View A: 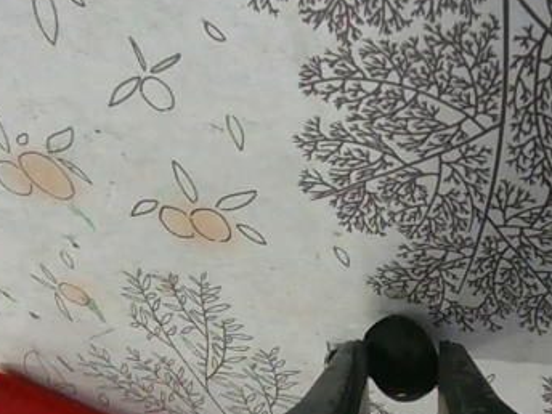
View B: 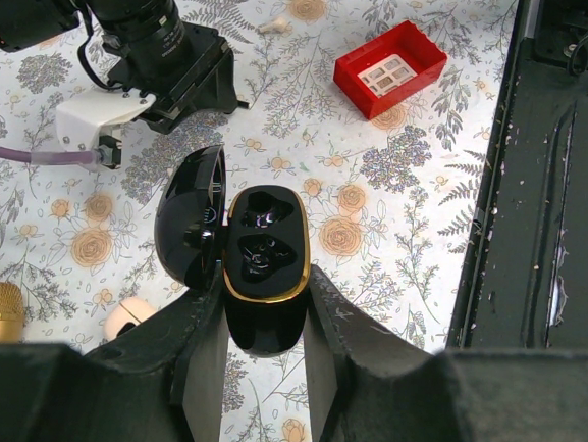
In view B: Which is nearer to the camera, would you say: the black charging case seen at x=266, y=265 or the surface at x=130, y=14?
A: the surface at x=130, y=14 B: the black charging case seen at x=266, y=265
B
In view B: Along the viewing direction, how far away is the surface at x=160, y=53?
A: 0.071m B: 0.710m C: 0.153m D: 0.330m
D
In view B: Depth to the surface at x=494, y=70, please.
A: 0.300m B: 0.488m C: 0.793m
B
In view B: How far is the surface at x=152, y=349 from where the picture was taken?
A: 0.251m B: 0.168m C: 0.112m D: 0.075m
D
